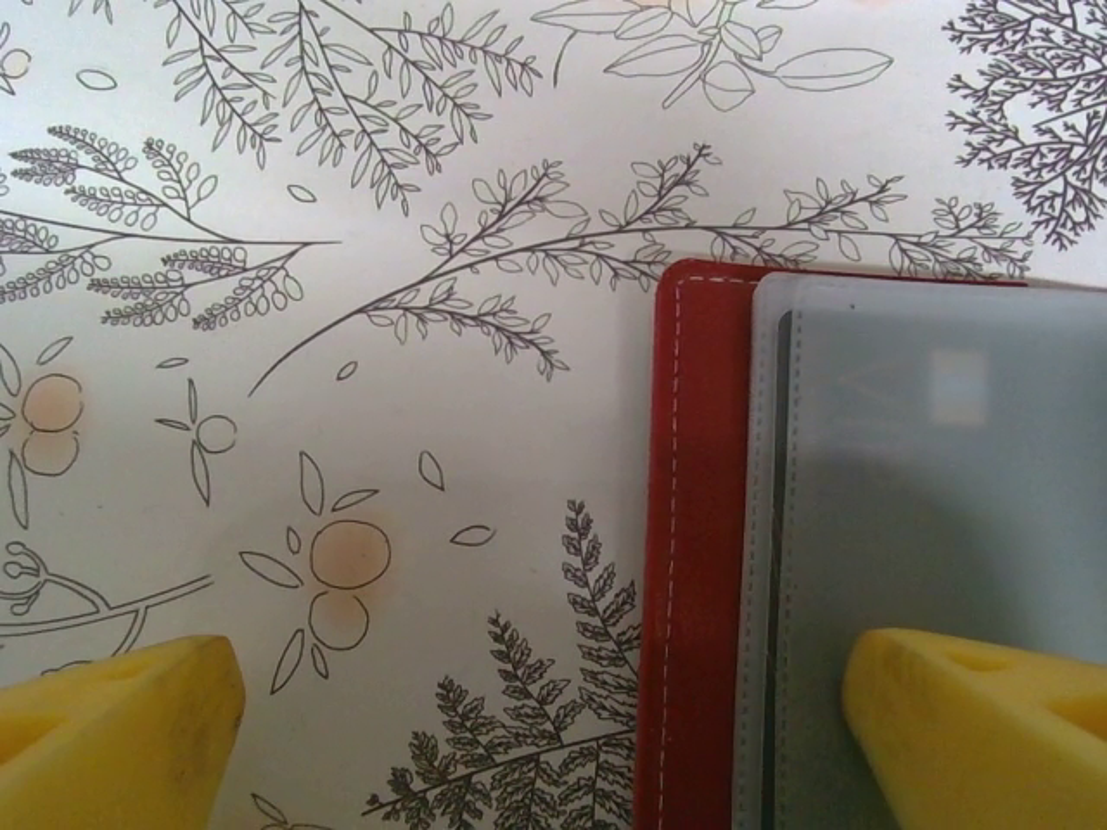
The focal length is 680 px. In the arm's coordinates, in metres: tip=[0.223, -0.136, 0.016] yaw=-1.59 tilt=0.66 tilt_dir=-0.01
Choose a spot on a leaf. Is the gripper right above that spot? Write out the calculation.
Leaf: at (824, 70)
Where the gripper would land: (572, 654)
Offset right in the image ~ 0.046 m
Offset up in the image ~ 0.098 m
Image right, in the arm's axes = (cos(yaw), sin(yaw)) = (cos(-1.59), sin(-1.59)) = (-0.019, -1.000)
Image up, in the arm's axes = (-sin(yaw), cos(yaw)) = (1.000, -0.019)
Move = offset right * image right + offset up * image up = 0.046 * (-0.019, -1.000) + 0.098 * (1.000, -0.019) = (0.097, -0.048) m
Target = tip + move = (0.223, -0.136) + (0.097, -0.048) = (0.320, -0.184) m
Length of the move = sqrt(0.097**2 + (-0.048)**2) = 0.108 m
Lined up (within 0.02 m)? 0.108 >= 0.02, so no
